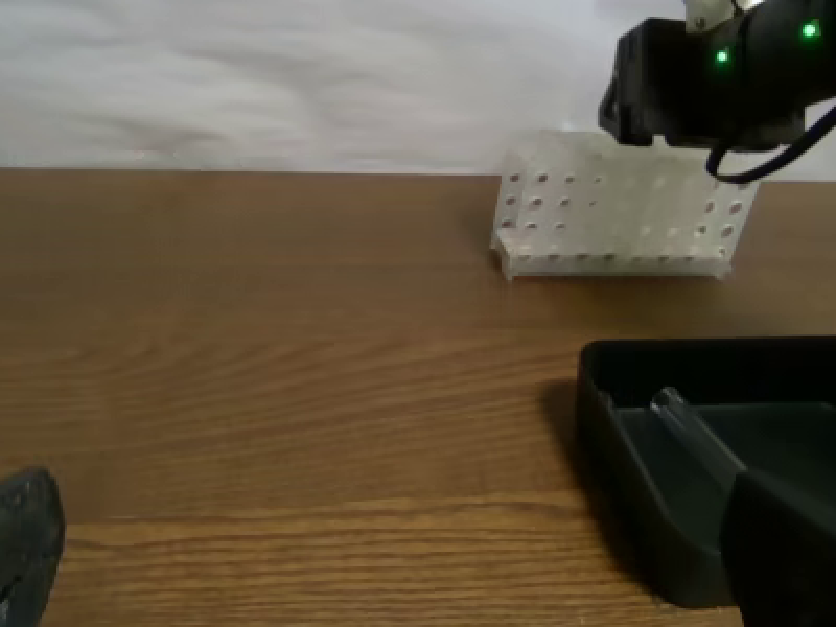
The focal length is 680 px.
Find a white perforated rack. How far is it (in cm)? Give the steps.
Position in the image: (613, 210)
Opposite edges: (497, 206), (750, 201)
Apparent size = sqrt((750 - 497)^2 + (206 - 201)^2) = 253 px
Physical size: about 18.7 cm
Distance = focal length * physical size / apparent size = 680 * 18.7 / 253 = 50.3 cm
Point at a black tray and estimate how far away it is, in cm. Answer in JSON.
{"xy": [816, 406], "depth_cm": 38.9}
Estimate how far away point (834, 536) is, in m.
0.075
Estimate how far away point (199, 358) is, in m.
0.391
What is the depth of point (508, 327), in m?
0.444
